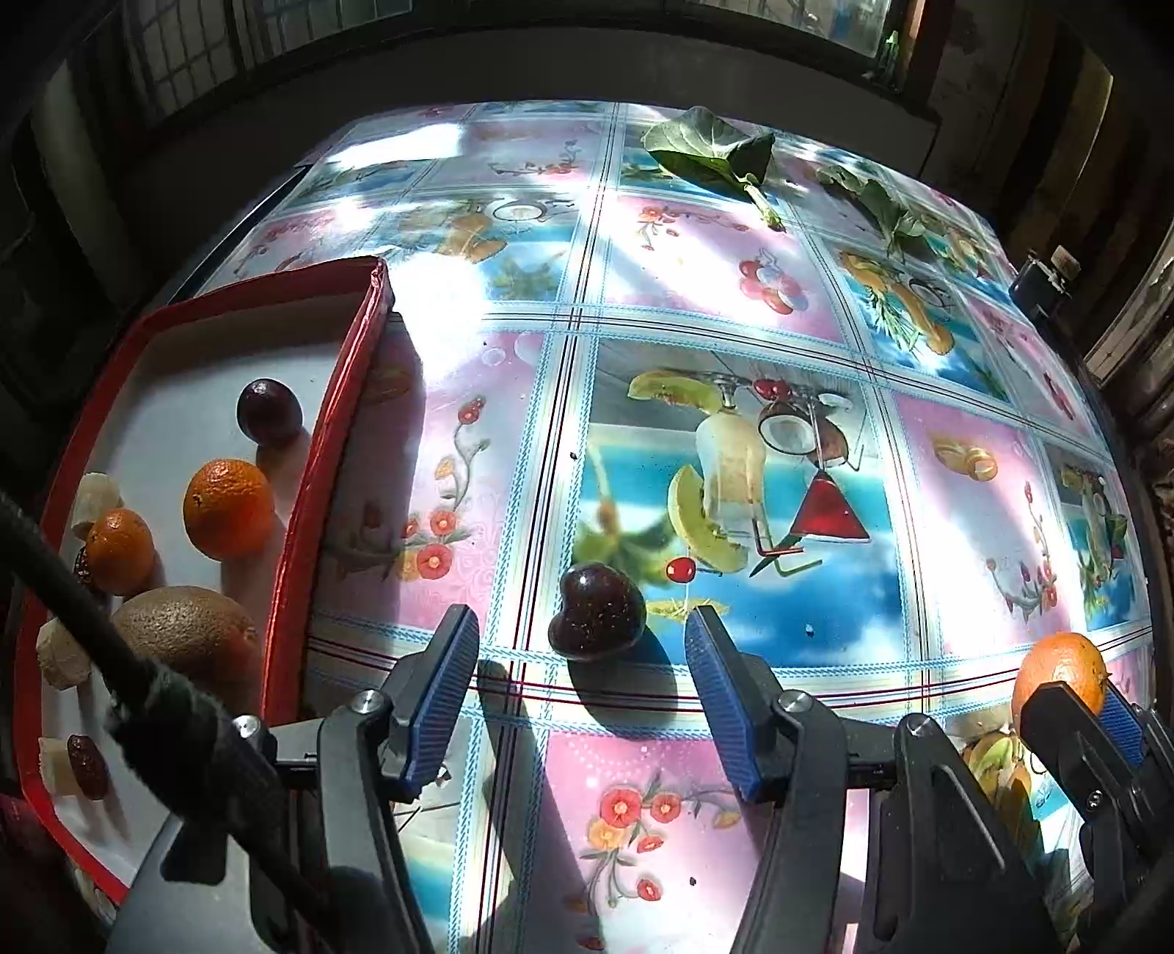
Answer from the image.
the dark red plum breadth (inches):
1
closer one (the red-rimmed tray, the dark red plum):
dark red plum
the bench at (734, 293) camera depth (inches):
8
